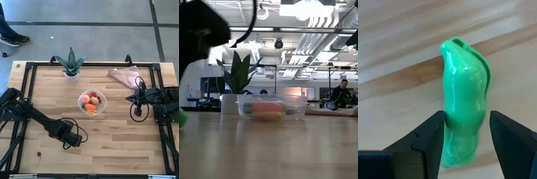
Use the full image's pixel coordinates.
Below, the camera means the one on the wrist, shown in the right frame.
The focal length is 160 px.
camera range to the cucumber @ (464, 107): 4 in
